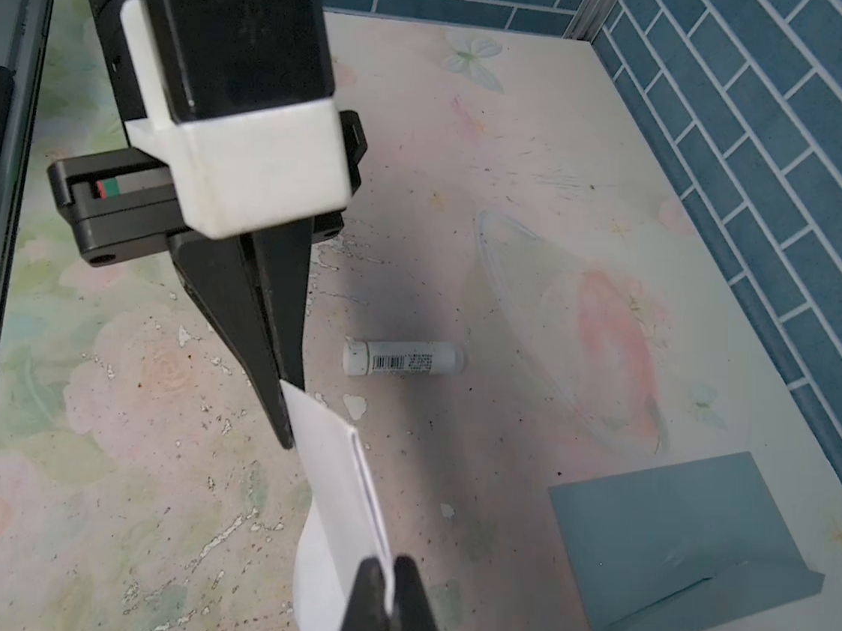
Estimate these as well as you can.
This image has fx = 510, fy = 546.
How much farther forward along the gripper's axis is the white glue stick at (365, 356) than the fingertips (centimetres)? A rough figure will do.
Along the tool axis, the white glue stick at (365, 356) sits beyond the tool tip by 28 cm.
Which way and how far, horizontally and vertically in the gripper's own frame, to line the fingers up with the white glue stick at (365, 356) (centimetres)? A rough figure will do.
In the tool frame, pointing the fingers straight at the white glue stick at (365, 356) calls for a shift of 1 cm left and 13 cm down.
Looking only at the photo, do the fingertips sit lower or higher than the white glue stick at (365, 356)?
In the photo, the fingertips appear lower than the white glue stick at (365, 356).
